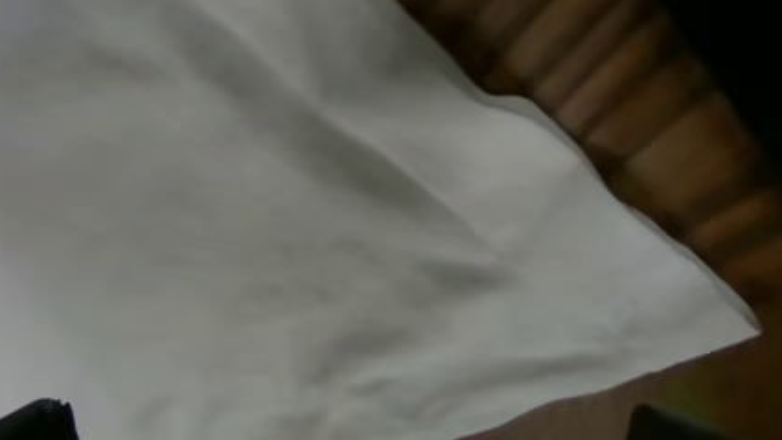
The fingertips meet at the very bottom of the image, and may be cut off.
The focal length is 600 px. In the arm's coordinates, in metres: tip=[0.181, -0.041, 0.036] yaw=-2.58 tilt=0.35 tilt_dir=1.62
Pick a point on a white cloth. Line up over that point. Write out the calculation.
White cloth: pixel (159, 201)
Going straight down, the gripper lands at: (391, 222)
Offset right in the image ≈ -0.055 m
Offset up in the image ≈ -0.003 m
Image right, in the arm's axes = (cos(yaw), sin(yaw)) = (cos(-2.58), sin(-2.58)) = (-0.846, -0.533)
Image up, in the arm's axes = (-sin(yaw), cos(yaw)) = (0.533, -0.846)
Move = offset right * image right + offset up * image up = -0.055 * (-0.846, -0.533) + (-0.003) * (0.533, -0.846) = (0.045, 0.032) m
Target = tip + move = (0.181, -0.041) + (0.045, 0.032) = (0.226, -0.009) m
Distance to move = sqrt(0.045^2 + 0.032^2) = 0.055 m
Lined up already (within 0.02 m)? 0.055 >= 0.02, so no
